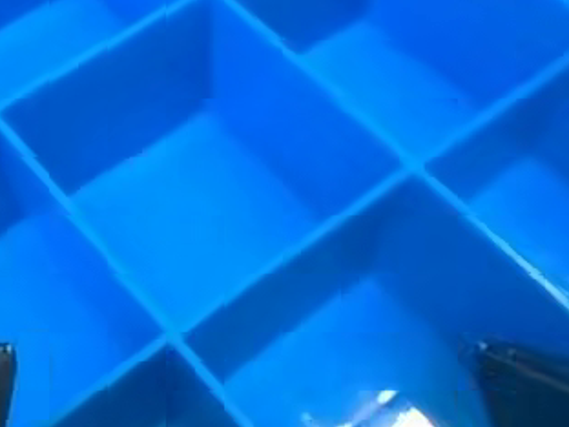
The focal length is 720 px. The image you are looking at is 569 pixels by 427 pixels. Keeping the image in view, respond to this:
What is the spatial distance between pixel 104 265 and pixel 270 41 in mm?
57

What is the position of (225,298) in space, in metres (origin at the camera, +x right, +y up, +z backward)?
(-0.010, -0.014, -0.114)

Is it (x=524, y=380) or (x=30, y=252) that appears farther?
(x=30, y=252)

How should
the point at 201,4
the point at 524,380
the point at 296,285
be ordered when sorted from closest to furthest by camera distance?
the point at 524,380
the point at 296,285
the point at 201,4

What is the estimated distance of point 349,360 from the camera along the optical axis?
0.142 m

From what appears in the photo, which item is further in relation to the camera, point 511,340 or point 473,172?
point 473,172

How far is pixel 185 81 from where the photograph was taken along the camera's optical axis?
0.535 feet

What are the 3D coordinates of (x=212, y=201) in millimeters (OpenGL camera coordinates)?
(-16, 2, -162)

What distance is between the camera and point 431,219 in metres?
0.134

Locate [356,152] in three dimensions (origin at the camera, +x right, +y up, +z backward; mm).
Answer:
(13, 11, -143)

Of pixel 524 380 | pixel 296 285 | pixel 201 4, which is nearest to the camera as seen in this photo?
pixel 524 380

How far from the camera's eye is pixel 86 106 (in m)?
0.146

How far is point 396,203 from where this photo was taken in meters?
0.137

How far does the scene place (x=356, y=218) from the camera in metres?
0.129

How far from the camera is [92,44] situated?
0.183 m

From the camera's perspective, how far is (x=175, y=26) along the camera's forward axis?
15.1 centimetres

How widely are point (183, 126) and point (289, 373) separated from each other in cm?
6.7

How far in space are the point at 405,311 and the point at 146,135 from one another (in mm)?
70

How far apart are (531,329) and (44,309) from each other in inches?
3.66

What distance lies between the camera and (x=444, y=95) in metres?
0.183

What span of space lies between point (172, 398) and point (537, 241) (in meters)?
0.087

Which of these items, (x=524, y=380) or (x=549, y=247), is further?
(x=549, y=247)

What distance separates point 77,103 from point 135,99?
1.6 centimetres
